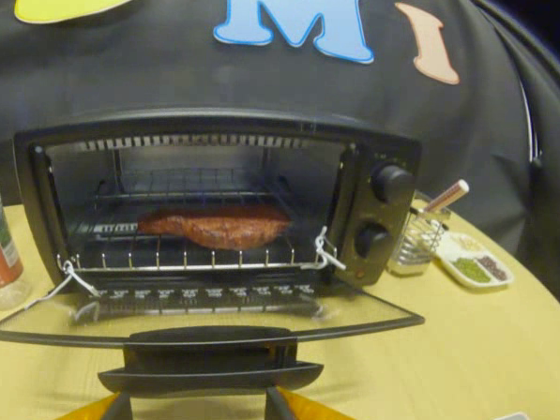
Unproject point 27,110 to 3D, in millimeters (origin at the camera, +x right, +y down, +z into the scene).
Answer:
(-457, -261, 407)

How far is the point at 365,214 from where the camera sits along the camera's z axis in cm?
28.7

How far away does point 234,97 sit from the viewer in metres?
0.553

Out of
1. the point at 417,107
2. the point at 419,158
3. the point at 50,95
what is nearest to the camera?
the point at 419,158

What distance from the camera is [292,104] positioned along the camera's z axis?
59.1cm

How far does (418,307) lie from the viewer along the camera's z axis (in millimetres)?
339

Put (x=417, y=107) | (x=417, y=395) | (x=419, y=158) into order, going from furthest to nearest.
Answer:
(x=417, y=107) > (x=419, y=158) > (x=417, y=395)

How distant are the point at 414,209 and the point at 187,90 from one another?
44.9 cm

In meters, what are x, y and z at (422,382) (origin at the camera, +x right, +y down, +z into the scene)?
(0.154, 0.169, 0.223)

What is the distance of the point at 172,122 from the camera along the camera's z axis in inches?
7.93

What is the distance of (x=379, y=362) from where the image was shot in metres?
0.245

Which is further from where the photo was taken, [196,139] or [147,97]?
[147,97]

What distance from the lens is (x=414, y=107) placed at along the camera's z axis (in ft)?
2.209

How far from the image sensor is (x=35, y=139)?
0.173 meters

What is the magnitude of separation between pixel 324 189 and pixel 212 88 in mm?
368

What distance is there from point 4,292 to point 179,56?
534 mm

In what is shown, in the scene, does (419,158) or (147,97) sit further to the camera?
(147,97)

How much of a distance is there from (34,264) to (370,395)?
1.448ft

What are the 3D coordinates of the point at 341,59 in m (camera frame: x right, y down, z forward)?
(0.164, -0.381, 0.585)

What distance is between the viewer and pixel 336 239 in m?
0.300

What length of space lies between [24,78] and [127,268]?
1.682 feet

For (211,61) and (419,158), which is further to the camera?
(211,61)
